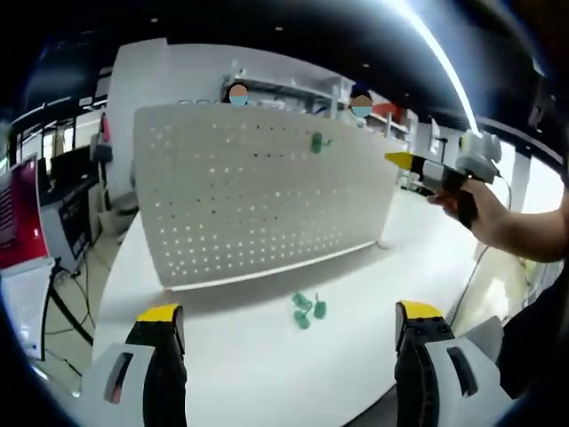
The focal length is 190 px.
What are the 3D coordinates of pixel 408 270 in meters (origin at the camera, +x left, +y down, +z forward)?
(-0.386, 0.169, 0.498)

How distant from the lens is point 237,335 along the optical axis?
0.932ft

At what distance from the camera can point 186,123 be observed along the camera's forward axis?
0.24 m

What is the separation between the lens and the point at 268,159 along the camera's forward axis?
0.34 meters

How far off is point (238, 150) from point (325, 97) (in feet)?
8.77

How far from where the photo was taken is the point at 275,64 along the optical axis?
221.7 centimetres

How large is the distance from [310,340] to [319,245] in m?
0.26

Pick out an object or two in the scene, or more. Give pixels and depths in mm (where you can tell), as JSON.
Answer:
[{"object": "white table", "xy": [267, 365], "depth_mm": 238}, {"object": "red panel", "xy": [22, 213]}, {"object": "white pegboard mounting plate", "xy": [258, 205], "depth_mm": 365}]

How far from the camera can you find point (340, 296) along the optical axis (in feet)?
1.31

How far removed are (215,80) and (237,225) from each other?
2.68 m

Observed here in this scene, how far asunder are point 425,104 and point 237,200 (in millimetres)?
5027

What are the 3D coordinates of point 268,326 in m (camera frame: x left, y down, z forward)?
(0.035, 0.205, 0.313)

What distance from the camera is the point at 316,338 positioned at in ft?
0.97

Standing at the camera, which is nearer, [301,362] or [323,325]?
[301,362]

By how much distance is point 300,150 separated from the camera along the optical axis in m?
0.36

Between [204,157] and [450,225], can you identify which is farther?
[450,225]

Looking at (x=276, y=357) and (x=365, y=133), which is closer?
(x=276, y=357)

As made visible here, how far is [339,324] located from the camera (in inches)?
12.89
